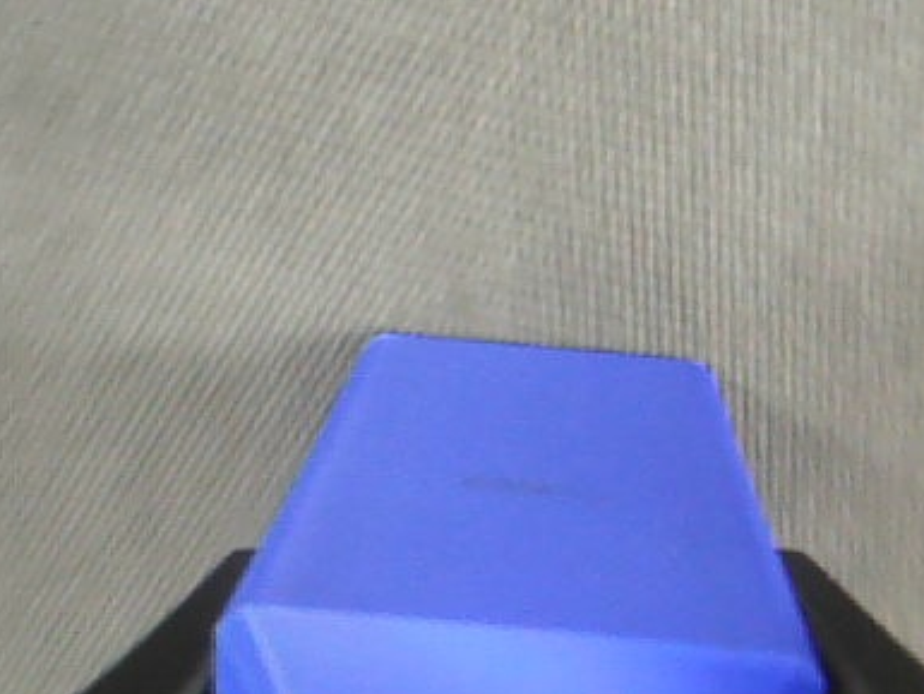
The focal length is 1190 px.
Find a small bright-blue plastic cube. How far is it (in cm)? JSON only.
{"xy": [519, 692], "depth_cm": 8.6}
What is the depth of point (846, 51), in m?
0.155
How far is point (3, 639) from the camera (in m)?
0.191
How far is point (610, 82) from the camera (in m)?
0.159
